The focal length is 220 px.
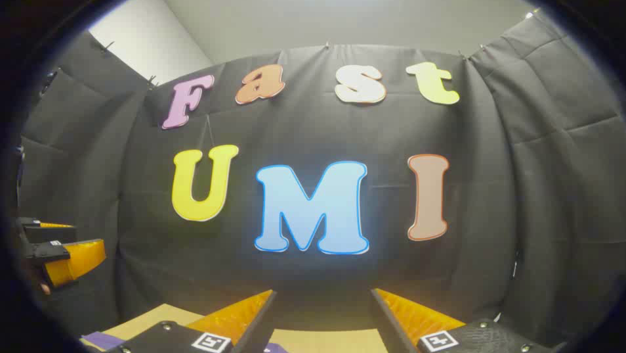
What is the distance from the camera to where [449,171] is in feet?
2.15

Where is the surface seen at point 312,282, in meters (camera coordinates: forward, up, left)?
(0.614, -0.395, 0.008)

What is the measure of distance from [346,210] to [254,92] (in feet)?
2.17

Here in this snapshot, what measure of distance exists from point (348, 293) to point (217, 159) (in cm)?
71.3

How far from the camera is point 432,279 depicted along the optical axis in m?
0.59

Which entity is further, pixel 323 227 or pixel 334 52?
pixel 334 52

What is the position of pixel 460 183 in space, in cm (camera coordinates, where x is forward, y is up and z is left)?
(64.0, -1.7, -53.9)

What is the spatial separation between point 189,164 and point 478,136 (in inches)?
45.45

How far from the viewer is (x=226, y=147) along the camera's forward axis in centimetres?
74.5

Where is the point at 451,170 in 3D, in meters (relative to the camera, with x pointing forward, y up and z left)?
(0.656, 0.036, -0.503)

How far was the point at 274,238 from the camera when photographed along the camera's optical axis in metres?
0.66

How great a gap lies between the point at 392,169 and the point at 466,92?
0.60m

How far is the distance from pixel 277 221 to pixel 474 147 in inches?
31.68

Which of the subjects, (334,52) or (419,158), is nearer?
(419,158)

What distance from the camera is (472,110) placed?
0.67 meters

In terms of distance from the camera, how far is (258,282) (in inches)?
24.69

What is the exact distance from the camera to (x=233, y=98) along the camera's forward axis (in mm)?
803

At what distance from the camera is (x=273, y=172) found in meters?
0.71

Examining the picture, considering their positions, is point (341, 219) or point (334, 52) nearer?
point (341, 219)

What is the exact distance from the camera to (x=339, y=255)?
2.051ft

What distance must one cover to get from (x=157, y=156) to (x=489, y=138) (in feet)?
4.69
